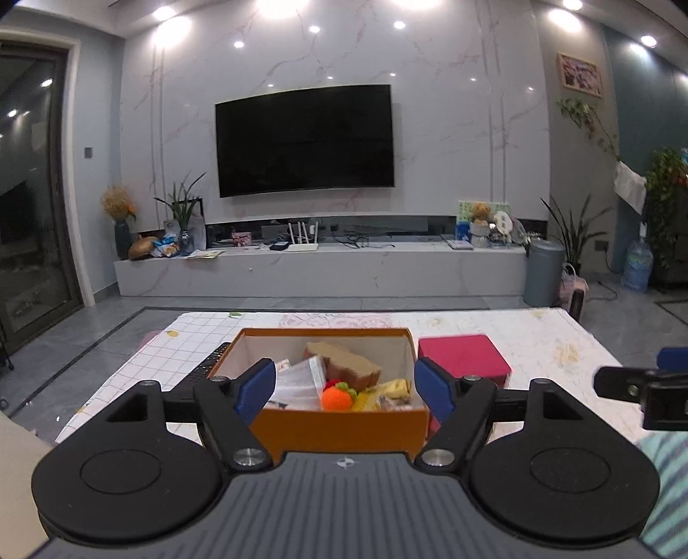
**Question:** For this image, determine the depth of the spot at pixel x=495, y=205. Give it in m. Just the number.
**Answer:** 1.91

**Question:** For this image, determine the depth of the spot at pixel x=570, y=99. Give it in m. Just the number.
**Answer:** 1.57

**Question:** For this image, determine the depth of the spot at pixel x=332, y=391. Give it in m. Just the number.
**Answer:** 0.39

**Question:** For this image, determine the depth of the spot at pixel x=173, y=319. Give it in m. Just the number.
**Answer:** 1.76

**Question:** For this image, determine the depth of the spot at pixel x=310, y=47. Give it in m. Just the number.
**Answer:** 1.65

**Question:** For this image, determine the depth of the spot at pixel x=384, y=60. Give it in m. Just the number.
**Answer:** 1.65

